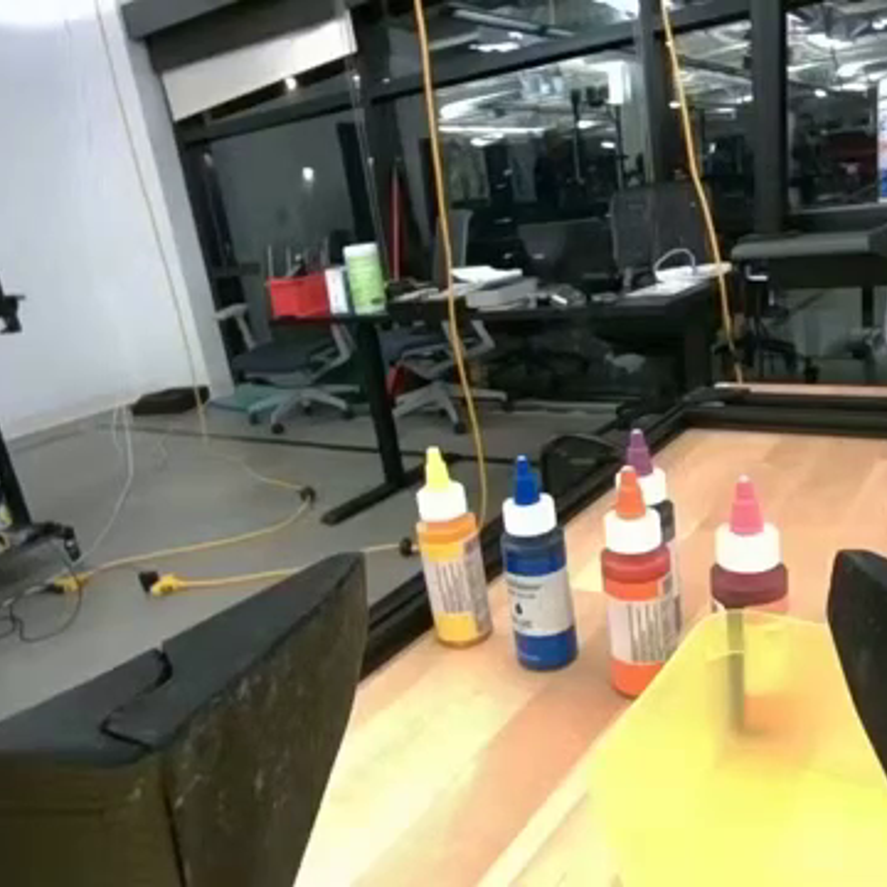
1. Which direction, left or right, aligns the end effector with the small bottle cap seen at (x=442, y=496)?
Easy: left.
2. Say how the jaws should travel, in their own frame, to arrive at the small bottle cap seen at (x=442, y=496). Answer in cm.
The fingertips will meet the small bottle cap seen at (x=442, y=496) after a gripper-frame move of 6.6 cm to the left, 13.2 cm down and 34.3 cm forward.
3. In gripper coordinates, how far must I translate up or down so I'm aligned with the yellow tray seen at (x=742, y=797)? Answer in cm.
For the arm to point straight at the yellow tray seen at (x=742, y=797), its up/down shift in the end effector's frame is 20.4 cm down.
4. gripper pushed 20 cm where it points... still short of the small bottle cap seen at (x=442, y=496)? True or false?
True.
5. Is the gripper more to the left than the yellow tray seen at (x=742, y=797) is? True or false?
True.
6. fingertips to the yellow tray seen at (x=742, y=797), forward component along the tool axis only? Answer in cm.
The yellow tray seen at (x=742, y=797) is 17.8 cm ahead.
